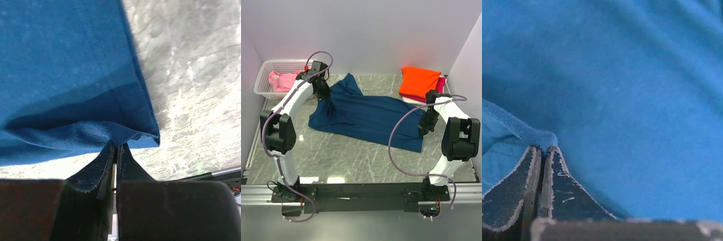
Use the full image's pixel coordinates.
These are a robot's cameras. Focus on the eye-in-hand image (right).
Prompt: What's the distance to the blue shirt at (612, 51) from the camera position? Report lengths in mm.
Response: Approximately 289mm

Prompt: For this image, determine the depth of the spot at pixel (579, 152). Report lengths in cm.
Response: Approximately 31.7cm

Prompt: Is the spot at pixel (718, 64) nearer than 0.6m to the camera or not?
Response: Yes

